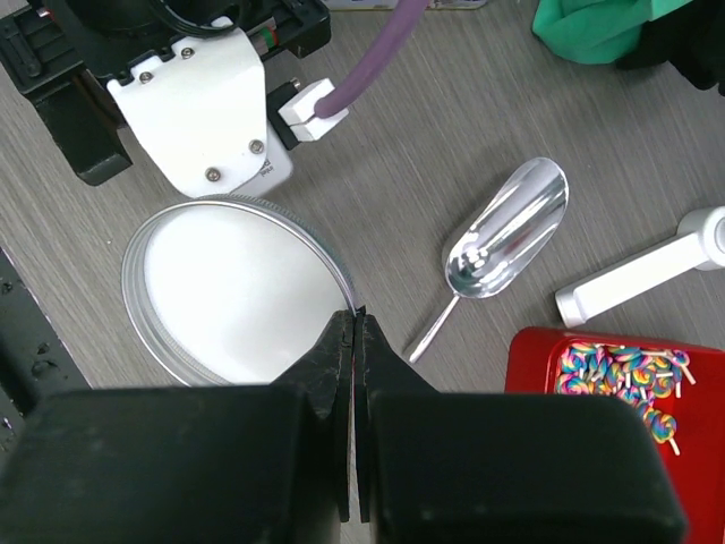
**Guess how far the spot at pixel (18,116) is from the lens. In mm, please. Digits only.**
285

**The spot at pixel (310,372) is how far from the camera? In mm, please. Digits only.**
95

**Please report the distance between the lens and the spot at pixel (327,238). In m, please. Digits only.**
0.336

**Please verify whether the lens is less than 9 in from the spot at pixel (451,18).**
No

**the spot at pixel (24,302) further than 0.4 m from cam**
No

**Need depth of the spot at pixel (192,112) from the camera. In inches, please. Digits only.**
6.6

